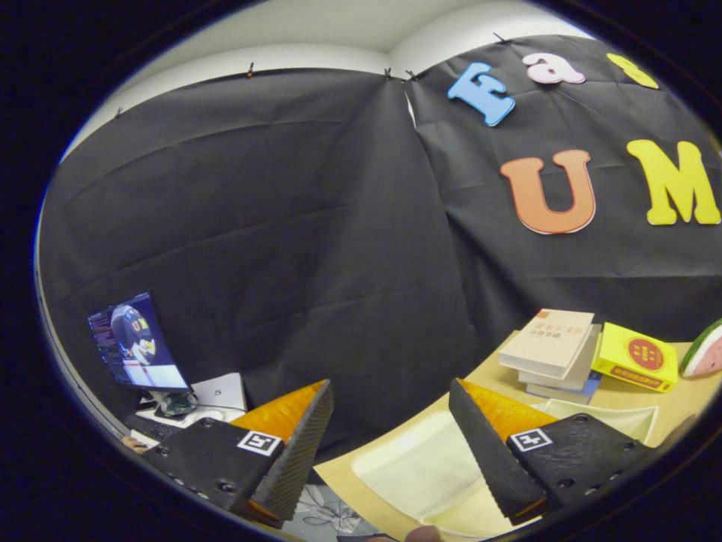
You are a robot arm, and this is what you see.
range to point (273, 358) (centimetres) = 74.7
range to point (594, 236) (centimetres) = 47.3
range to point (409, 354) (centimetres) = 87.0
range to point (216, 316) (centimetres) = 69.0
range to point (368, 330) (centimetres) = 82.8
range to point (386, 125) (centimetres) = 81.7
